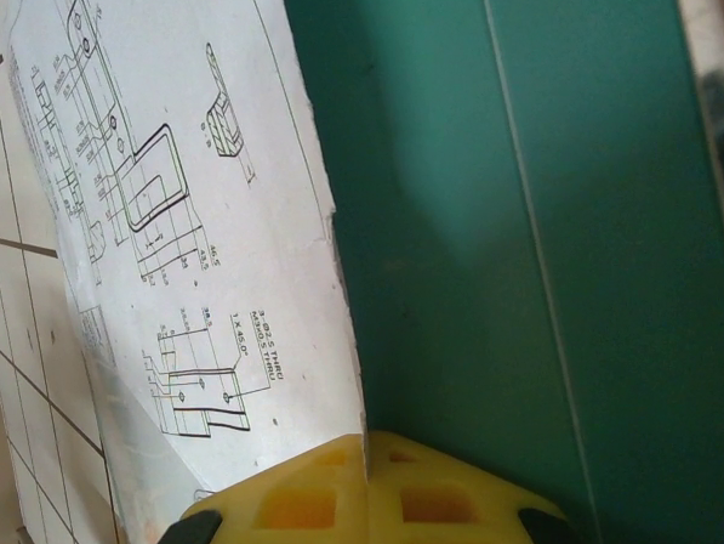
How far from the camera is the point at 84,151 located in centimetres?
17.1

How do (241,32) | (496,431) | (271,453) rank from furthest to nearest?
1. (271,453)
2. (241,32)
3. (496,431)

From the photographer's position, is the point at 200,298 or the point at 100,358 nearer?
the point at 200,298

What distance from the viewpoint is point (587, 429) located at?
0.198ft

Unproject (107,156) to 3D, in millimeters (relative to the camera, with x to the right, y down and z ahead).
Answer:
(-84, -38, 157)

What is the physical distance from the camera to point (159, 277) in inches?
5.74

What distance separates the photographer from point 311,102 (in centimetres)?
8.6

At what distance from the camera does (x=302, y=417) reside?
103 millimetres

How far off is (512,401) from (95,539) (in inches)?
12.10

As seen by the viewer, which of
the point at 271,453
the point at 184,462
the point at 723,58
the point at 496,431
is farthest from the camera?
the point at 184,462

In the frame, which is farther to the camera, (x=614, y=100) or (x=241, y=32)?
(x=241, y=32)

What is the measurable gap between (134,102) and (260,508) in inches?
4.60

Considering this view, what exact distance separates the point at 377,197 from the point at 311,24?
0.033 m

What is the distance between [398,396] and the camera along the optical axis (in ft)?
0.276

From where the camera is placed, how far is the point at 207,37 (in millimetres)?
102

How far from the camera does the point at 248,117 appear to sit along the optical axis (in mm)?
97

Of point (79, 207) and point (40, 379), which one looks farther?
point (40, 379)

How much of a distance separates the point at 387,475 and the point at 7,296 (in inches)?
14.91

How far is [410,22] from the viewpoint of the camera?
70mm

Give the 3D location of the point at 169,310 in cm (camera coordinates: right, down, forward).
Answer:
(-5.9, 1.2, 14.5)

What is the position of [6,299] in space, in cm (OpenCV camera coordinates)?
(-26.4, 2.0, 34.9)

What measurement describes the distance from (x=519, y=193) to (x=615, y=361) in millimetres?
23
